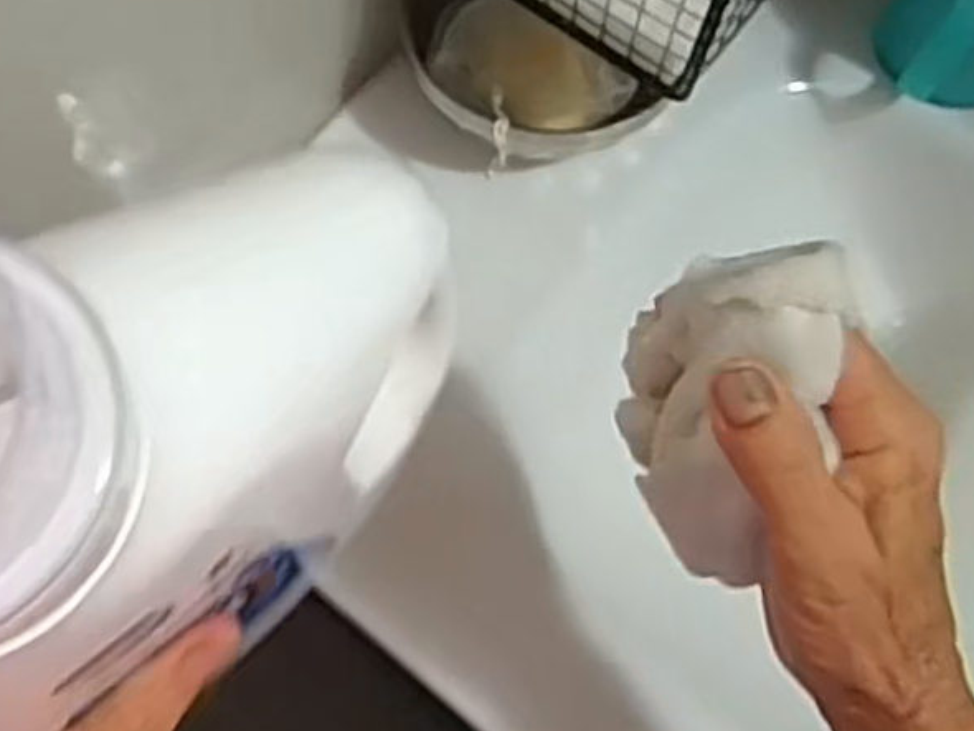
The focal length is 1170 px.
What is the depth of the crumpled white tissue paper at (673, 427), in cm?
32.7
